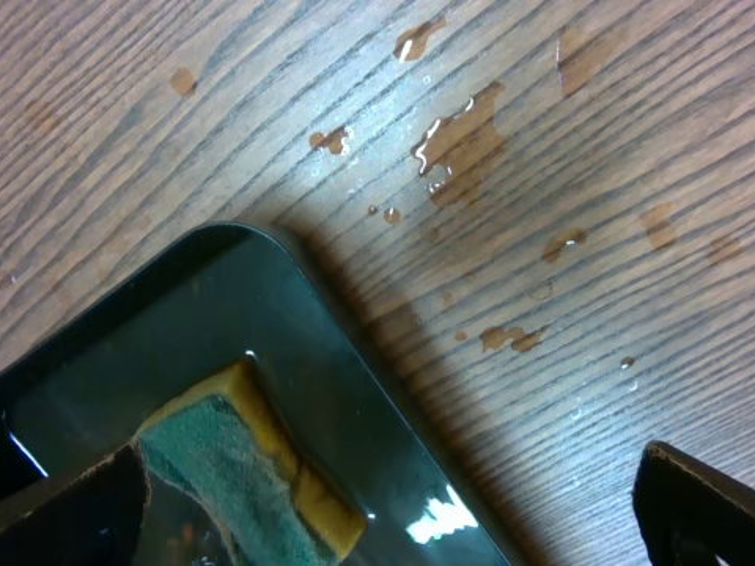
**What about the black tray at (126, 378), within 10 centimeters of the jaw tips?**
no

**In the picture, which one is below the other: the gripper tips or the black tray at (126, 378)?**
the gripper tips

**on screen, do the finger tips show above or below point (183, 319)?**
below

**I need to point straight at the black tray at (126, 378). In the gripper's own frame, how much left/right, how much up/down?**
11.7 centimeters to the left and 6.2 centimeters down

